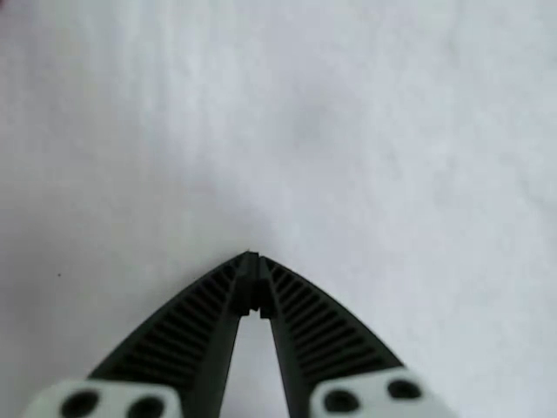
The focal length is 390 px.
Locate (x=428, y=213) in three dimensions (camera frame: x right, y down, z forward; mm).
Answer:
(46, 1, 121)

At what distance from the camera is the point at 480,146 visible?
11.6cm

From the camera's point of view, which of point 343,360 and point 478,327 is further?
point 478,327

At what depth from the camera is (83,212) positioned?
0.128m

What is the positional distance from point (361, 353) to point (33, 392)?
4.99 inches

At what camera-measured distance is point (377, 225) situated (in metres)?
0.122

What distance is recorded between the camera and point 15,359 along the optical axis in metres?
0.141

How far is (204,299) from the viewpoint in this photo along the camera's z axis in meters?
0.107

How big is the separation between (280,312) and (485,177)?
0.073 m

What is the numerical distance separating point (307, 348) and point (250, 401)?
64mm

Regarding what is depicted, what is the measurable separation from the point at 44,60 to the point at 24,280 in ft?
0.239

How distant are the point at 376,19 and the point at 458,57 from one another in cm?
2.5

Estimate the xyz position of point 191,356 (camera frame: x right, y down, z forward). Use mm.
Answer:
(-19, 32, 87)

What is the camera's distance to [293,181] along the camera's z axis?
121 millimetres

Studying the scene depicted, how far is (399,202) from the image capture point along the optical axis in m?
0.120

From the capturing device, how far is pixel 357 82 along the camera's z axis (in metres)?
0.114

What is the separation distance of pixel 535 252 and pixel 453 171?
3.6 cm

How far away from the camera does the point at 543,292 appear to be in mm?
123

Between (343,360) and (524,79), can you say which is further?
(524,79)

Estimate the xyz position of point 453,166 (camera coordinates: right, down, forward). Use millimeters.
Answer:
(52, -13, 117)
